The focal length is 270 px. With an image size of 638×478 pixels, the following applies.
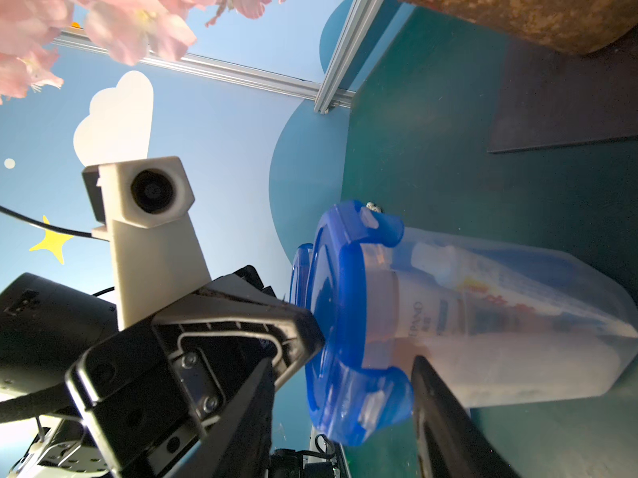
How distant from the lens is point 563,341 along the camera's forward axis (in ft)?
0.368

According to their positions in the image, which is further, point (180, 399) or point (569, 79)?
point (569, 79)

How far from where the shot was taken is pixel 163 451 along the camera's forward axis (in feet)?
0.399

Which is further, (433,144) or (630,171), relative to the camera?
(433,144)

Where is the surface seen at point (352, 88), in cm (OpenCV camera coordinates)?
(8.8, -35.9, 66.1)

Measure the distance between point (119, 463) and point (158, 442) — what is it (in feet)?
0.041

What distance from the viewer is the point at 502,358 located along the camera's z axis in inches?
4.27

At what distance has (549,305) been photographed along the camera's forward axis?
0.370 feet

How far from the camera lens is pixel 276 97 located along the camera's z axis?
71.8cm

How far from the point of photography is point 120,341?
0.392 feet

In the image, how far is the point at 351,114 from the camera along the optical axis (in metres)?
0.696

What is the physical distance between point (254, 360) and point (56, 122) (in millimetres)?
836

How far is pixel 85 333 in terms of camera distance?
0.166 m

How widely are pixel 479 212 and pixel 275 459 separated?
1.677ft

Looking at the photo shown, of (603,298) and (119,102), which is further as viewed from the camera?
(119,102)

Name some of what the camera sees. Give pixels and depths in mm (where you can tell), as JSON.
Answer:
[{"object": "clear jar", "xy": [492, 323]}, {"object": "blue clip lid", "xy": [338, 314], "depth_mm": 96}]

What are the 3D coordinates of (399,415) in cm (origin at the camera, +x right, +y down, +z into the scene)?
(3.0, 6.0, 9.9)

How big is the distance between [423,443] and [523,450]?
0.471 ft
